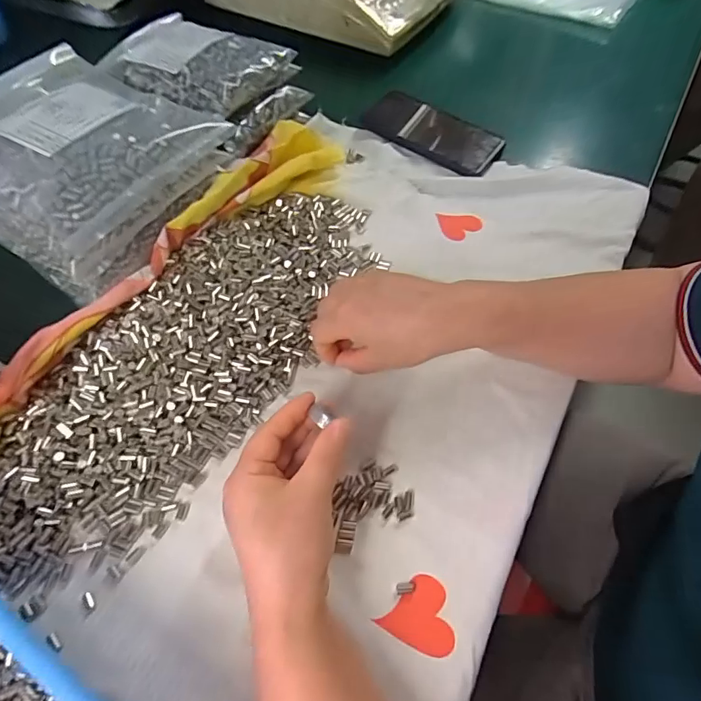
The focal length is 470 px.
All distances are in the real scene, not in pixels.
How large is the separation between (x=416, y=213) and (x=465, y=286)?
0.610 ft

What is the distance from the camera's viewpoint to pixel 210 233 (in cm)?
45.9

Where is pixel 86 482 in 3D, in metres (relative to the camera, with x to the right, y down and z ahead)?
(-0.187, 0.094, 0.334)

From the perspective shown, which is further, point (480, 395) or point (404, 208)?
point (404, 208)

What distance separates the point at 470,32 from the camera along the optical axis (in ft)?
2.440

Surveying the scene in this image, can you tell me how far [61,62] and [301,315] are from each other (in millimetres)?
354

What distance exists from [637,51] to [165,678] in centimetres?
117.6

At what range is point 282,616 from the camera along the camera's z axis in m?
0.237

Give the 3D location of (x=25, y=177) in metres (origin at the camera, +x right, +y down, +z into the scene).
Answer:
(-0.253, -0.135, 0.367)

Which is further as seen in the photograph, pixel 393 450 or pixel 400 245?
pixel 400 245

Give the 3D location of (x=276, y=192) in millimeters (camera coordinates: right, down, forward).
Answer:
(-78, -168, 501)

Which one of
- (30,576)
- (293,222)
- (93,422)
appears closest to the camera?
(30,576)

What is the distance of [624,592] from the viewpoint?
0.374 meters

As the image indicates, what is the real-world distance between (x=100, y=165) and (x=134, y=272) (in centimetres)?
9.1

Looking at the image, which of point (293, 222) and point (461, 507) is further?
point (293, 222)

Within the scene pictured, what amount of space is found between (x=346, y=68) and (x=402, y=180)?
0.314 meters

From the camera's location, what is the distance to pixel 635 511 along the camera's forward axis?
0.435 meters

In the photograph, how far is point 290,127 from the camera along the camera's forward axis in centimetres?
50.5

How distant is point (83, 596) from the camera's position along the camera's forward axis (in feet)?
0.988

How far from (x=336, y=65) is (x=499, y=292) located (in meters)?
0.557

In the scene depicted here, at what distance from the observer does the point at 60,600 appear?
0.987 feet

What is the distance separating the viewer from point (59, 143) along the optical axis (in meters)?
0.377

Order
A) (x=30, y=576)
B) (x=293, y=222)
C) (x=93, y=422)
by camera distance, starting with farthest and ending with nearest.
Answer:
(x=293, y=222) > (x=93, y=422) > (x=30, y=576)
